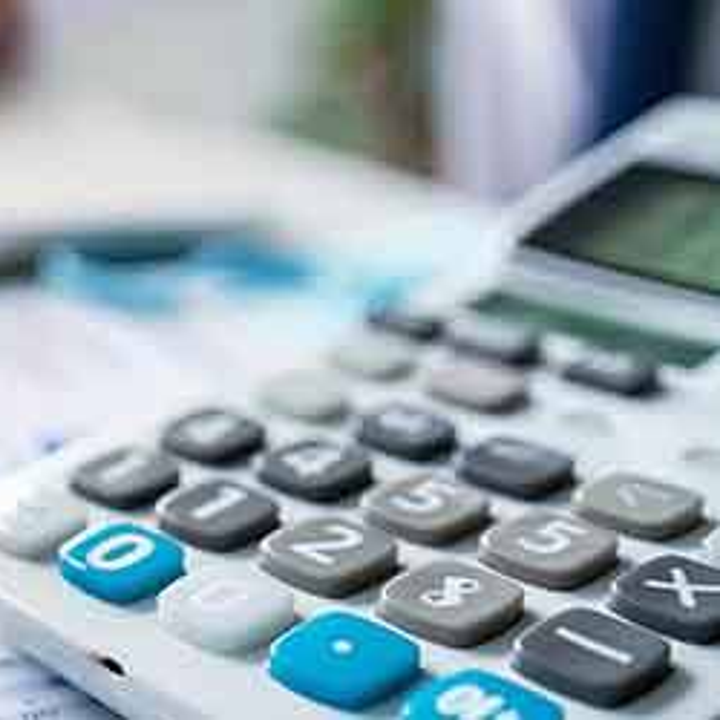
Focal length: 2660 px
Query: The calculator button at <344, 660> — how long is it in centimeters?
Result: 1.4
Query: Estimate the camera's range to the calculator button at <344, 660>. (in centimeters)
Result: 25.3
